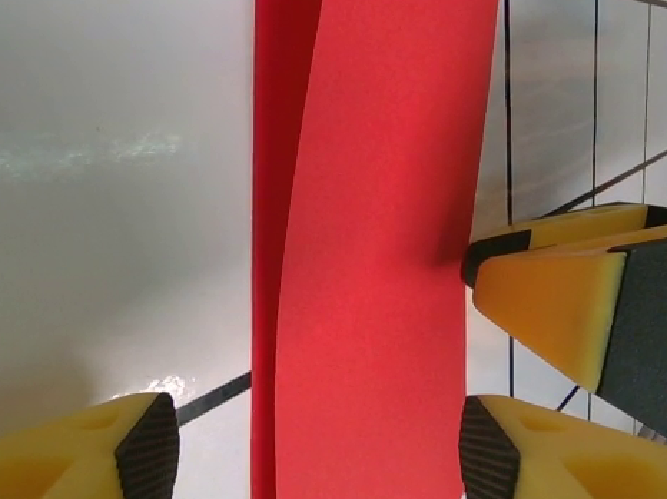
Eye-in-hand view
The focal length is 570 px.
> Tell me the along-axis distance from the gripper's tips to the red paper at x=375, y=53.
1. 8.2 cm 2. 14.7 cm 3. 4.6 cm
1
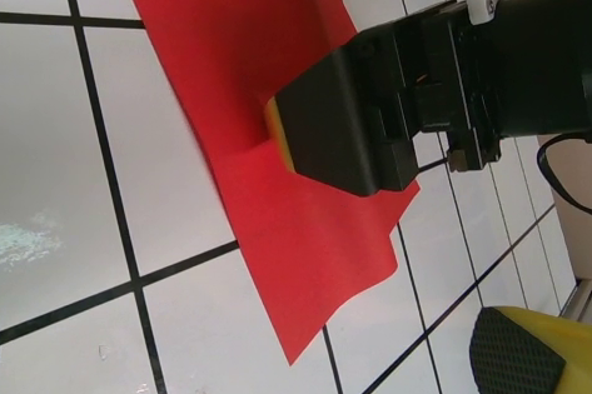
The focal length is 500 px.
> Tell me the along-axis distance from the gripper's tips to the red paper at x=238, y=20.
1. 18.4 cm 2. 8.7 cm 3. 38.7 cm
1
